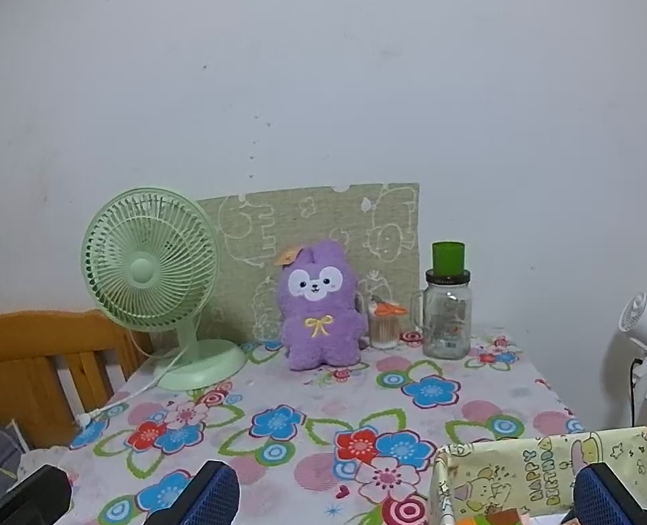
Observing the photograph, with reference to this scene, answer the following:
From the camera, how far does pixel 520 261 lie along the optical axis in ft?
2.431

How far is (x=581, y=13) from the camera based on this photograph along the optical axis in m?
0.625

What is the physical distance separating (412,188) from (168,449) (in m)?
0.577

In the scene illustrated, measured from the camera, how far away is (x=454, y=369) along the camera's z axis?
1.980ft

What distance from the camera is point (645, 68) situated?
24.73 inches

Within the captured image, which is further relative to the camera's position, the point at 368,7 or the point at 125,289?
the point at 368,7

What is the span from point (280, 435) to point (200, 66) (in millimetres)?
660

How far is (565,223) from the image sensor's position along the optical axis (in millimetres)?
717

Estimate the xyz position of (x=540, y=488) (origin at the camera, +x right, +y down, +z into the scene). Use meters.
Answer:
(0.175, 0.182, 0.268)

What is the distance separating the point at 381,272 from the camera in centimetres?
76.7

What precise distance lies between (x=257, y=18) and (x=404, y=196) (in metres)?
0.453

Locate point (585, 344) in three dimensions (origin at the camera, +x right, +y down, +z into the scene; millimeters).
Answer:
(565, 162, 760)

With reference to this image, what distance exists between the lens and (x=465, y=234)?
2.432ft

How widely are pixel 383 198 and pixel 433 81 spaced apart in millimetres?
240

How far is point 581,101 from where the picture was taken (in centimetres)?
66.6

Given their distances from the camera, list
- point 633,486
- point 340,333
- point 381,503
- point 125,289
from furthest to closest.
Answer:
point 340,333 > point 125,289 > point 381,503 > point 633,486

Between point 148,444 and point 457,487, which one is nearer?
point 457,487

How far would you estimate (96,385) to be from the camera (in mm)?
813

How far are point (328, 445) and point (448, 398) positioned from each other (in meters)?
0.182

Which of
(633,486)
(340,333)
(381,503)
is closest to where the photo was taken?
(633,486)

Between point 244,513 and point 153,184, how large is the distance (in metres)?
0.623

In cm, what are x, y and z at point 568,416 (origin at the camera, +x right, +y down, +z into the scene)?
(31.2, 19.1, 43.7)

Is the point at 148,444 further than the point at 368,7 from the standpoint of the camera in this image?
No
